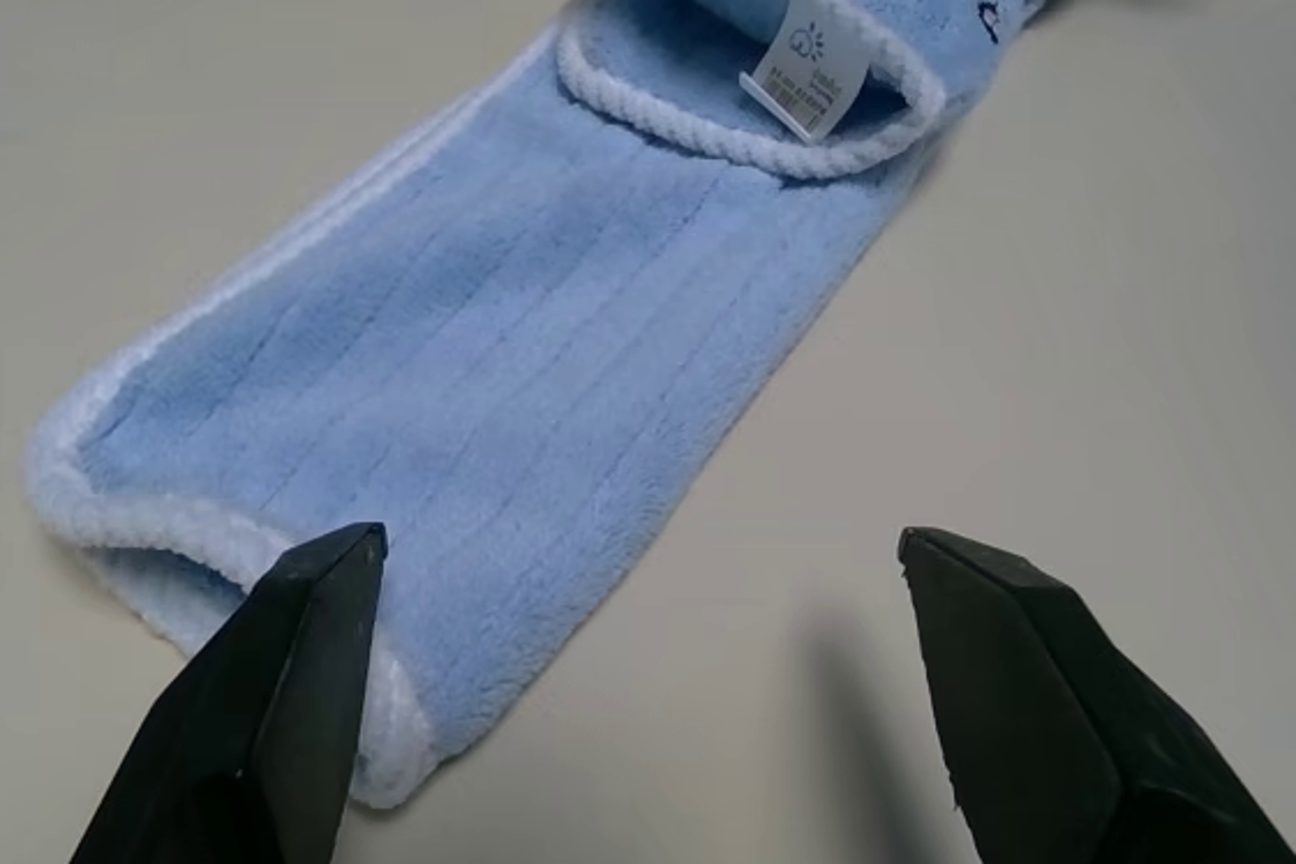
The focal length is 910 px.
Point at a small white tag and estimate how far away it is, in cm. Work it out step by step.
Position in the image: (809, 75)
Edge pixels: (781, 118), (835, 19)
Apparent size = sqrt((835 - 781)^2 + (118 - 19)^2) = 113 px
Physical size: about 1.9 cm
Distance from the camera = focal length * physical size / apparent size = 910 * 1.9 / 113 = 15.3 cm
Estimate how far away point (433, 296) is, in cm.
14.3
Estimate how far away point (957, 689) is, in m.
0.10
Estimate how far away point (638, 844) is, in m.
0.12
